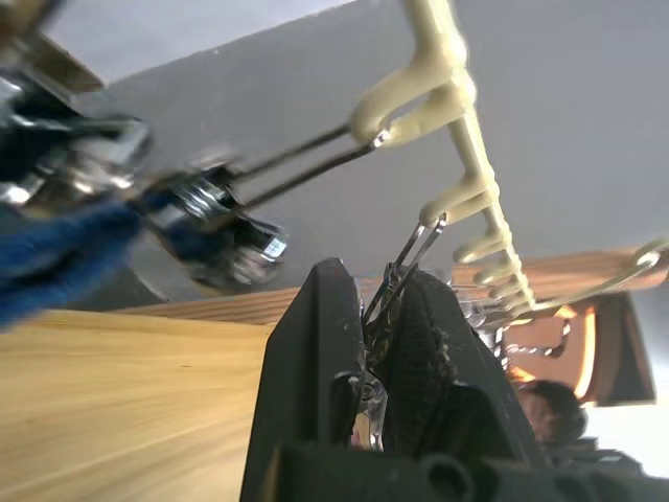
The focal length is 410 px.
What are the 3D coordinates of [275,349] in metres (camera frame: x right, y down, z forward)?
(-0.010, 0.017, 0.070)

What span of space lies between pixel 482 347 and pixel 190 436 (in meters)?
0.291

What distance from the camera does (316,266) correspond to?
0.087 meters

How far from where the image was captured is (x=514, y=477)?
50 mm

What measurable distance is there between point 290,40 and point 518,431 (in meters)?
0.880

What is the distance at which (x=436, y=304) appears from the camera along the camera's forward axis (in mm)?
77

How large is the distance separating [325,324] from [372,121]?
54 millimetres

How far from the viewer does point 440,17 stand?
0.314 ft

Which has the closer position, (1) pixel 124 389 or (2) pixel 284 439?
(2) pixel 284 439

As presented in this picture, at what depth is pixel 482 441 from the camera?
6.2cm

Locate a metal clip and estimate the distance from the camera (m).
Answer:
(402, 275), 0.093 m

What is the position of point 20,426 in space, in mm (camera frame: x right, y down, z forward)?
(-148, 84, 195)

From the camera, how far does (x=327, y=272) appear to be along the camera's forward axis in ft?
0.280

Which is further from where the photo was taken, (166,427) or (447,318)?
(166,427)

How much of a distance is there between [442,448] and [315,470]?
1.02 inches

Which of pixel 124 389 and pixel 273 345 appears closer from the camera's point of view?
pixel 273 345

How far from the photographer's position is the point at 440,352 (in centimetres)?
6.6

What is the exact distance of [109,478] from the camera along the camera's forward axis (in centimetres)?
23.9
